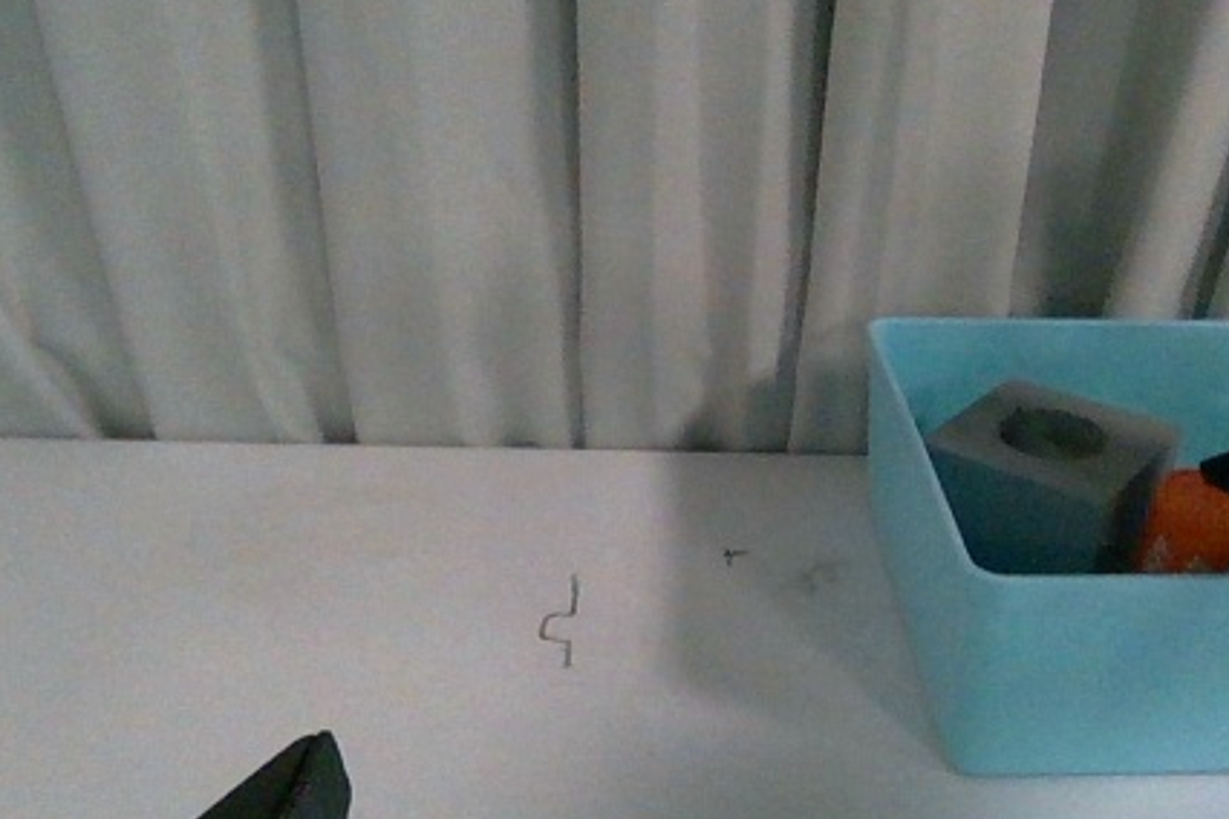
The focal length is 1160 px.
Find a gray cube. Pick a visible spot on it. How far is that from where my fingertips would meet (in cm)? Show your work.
Where the fingertips would meet: pixel (787, 746), depth ≈ 10.2 cm
Gray cube: pixel (1048, 474), depth ≈ 49.4 cm
Forward = object depth - fingertip depth = 49.4 - 10.2 = 39.2 cm
Right of the fingertips ≈ 14.6 cm
Down from the fingertips ≈ -3.4 cm
Distance = √(forward² + right² + down²) = √(39.2² + 14.6² + (-3.4)²) = 42.0 cm
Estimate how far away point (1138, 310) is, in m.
0.62
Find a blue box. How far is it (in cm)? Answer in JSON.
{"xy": [1106, 673], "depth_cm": 42.4}
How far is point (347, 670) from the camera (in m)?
0.51
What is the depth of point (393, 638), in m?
0.53
